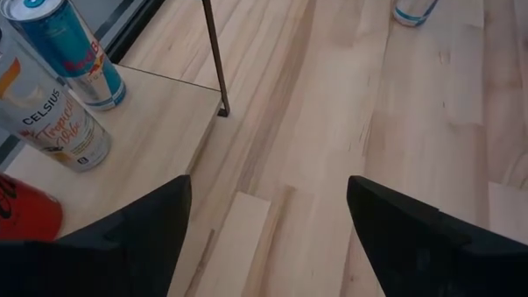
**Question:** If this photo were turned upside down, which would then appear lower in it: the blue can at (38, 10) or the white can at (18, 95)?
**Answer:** The blue can.

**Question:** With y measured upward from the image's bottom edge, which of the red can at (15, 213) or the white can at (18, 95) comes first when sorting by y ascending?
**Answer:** The red can.

